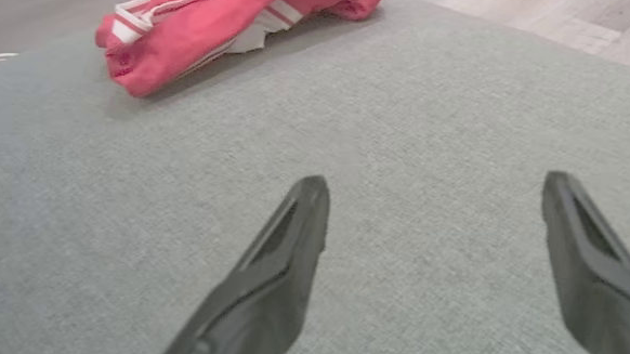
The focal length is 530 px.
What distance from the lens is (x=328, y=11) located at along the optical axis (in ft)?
1.451

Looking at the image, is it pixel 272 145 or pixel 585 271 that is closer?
pixel 585 271

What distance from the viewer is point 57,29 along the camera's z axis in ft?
4.715

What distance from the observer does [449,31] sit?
410mm

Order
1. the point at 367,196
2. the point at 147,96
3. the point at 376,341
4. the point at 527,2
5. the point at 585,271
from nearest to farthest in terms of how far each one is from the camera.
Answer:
the point at 585,271
the point at 376,341
the point at 367,196
the point at 147,96
the point at 527,2

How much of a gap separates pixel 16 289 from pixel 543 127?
0.275 meters

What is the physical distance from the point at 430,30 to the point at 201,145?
200mm

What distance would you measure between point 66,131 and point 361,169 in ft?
0.645

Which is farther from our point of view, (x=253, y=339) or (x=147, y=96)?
(x=147, y=96)

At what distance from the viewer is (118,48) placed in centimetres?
35.8

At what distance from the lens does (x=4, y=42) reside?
142.4 centimetres

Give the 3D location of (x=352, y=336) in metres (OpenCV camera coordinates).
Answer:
(0.015, 0.062, 0.212)

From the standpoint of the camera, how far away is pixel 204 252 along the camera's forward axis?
262 millimetres

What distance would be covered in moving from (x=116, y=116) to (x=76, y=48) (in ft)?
0.460

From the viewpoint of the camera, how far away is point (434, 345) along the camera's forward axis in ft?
0.655

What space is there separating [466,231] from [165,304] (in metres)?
0.133

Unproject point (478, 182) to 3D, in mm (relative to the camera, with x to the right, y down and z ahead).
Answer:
(81, 3, 257)

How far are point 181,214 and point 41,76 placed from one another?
0.228 m

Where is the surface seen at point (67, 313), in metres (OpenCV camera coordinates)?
(-0.104, 0.058, 0.258)

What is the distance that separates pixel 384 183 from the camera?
10.64 inches

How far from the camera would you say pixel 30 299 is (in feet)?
0.884

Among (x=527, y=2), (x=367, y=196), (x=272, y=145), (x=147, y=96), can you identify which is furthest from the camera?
(x=527, y=2)

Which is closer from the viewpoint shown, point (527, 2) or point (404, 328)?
point (404, 328)
